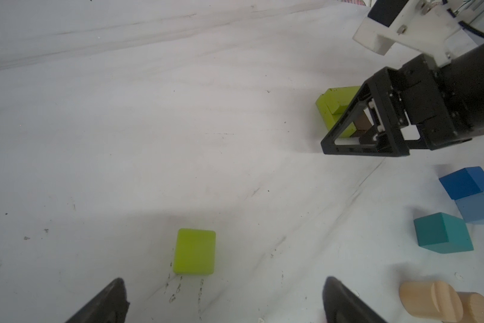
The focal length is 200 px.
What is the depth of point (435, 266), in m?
0.222
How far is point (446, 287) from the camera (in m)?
0.179
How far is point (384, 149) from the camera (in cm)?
17.0
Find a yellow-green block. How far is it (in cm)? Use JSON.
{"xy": [195, 241], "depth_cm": 15.6}
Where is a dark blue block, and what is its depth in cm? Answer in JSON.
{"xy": [457, 180], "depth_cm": 26.3}
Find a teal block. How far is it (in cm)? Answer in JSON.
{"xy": [443, 235], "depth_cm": 20.8}
